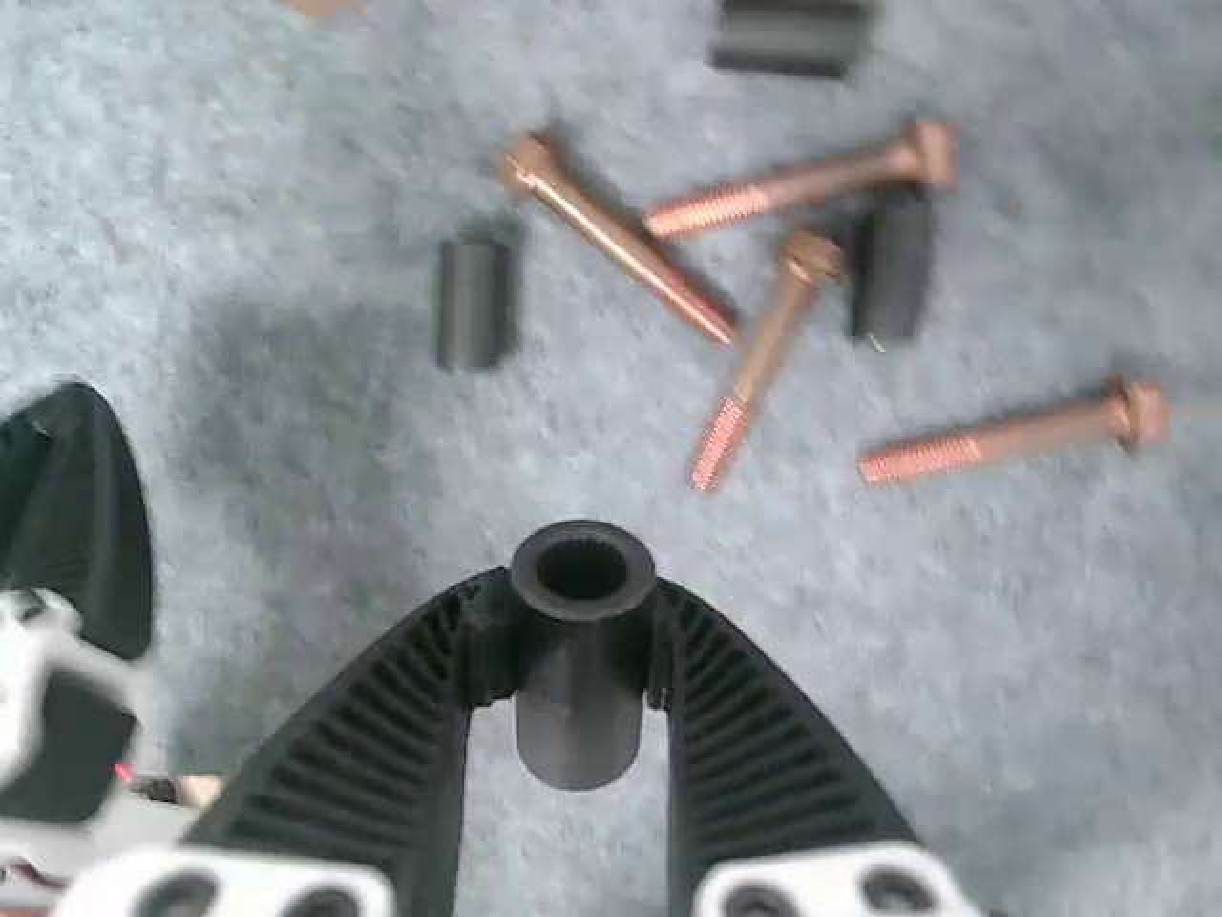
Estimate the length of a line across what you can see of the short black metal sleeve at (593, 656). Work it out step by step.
Actual size ~ 1.8 cm
Opposite edges: (520, 656), (648, 656)
Size in the image = 648 - 520 = 128 px
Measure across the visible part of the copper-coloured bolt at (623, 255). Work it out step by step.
Actual size ~ 6.8 cm
Opposite edges: (510, 149), (707, 335)
Size in the image = sqrt((707 - 510)**2 + (335 - 149)**2) = 271 px
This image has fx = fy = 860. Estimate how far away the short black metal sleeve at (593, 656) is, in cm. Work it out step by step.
Distance from the camera = focal length * actual size / size in the image = 860 * 1.8 / 128 = 12.1 cm
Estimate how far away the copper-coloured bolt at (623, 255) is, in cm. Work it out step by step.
Distance from the camera = focal length * actual size / size in the image = 860 * 6.8 / 271 = 21.6 cm
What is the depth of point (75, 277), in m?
0.25
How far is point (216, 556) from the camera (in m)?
0.26
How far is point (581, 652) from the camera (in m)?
0.11
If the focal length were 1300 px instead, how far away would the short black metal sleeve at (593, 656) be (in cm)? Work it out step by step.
Distance from the camera = focal length * actual size / size in the image = 1300 * 1.8 / 128 = 18.3 cm
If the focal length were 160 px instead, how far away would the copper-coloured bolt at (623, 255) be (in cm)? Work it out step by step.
Distance from the camera = focal length * actual size / size in the image = 160 * 6.8 / 271 = 4.0 cm
